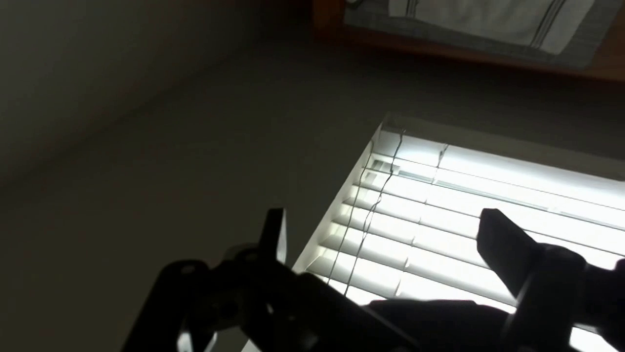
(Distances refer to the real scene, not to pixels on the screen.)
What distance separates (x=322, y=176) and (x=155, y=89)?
16.27 inches

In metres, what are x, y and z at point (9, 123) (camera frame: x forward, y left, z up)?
(0.497, 0.423, 0.075)

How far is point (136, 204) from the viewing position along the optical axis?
1.588 feet

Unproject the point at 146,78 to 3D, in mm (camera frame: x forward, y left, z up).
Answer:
(680, 319, 187)

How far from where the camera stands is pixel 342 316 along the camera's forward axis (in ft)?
0.274

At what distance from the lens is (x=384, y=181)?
587mm

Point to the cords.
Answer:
(380,197)

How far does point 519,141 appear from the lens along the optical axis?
0.606 metres

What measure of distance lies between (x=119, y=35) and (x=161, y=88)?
13.3cm

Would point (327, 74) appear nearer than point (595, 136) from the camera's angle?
No

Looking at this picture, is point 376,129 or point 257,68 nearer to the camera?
point 376,129

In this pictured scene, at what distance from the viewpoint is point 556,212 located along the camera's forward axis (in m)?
0.516

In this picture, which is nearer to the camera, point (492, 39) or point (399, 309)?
point (399, 309)

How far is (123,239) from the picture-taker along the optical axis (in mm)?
437

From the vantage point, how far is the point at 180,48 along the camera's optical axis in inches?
28.78

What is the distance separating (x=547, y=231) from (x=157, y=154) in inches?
22.95

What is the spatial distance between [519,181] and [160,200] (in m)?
0.555

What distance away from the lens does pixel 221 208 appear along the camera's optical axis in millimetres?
477
